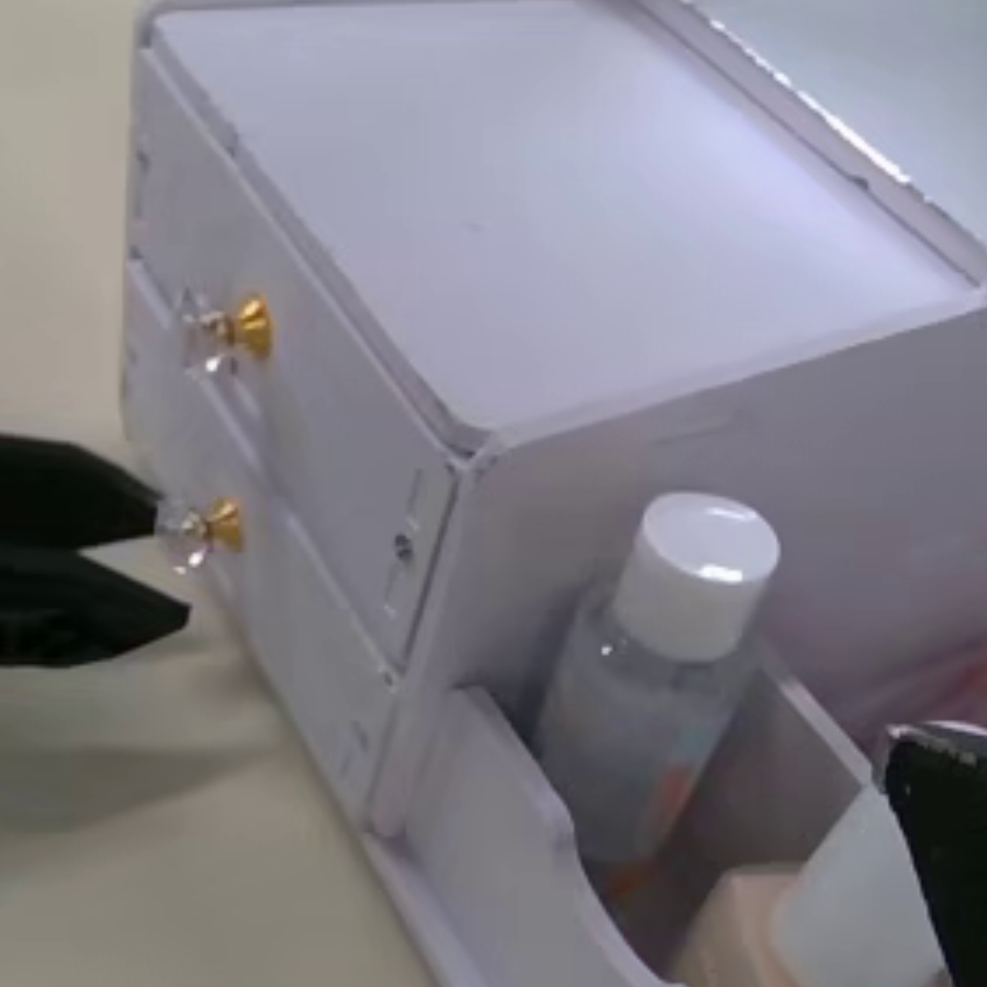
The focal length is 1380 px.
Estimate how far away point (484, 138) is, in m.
0.29
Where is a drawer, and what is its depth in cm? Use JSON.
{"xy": [351, 456], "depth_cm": 26.5}
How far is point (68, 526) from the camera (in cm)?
32.6
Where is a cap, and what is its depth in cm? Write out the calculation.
Pixel: (701, 561)
Edge pixels: (630, 550), (757, 601)
Apparent size = √((757 − 630)² + (601 − 550)²) = 137 px
True size ≈ 2.2 cm
Depth = focal length × true size / apparent size = 1380 × 2.2 / 137 = 22.2 cm
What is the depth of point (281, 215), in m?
0.27
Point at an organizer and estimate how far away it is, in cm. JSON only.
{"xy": [530, 236], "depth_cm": 27.0}
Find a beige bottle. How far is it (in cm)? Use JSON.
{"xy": [810, 964], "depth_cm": 21.9}
